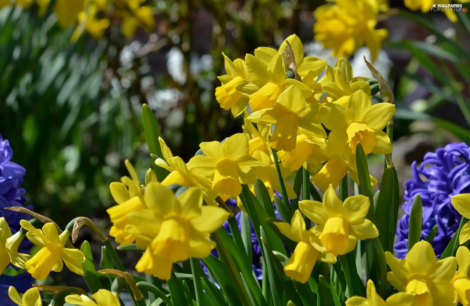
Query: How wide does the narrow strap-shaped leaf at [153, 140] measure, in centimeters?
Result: Maybe 1.2 centimeters.
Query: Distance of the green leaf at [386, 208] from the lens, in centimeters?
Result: 53.8 centimeters, roughly.
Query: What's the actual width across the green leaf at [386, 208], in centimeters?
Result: About 1.2 centimeters.
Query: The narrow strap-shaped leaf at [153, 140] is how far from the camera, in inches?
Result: The camera is 22.9 inches from the narrow strap-shaped leaf at [153, 140].
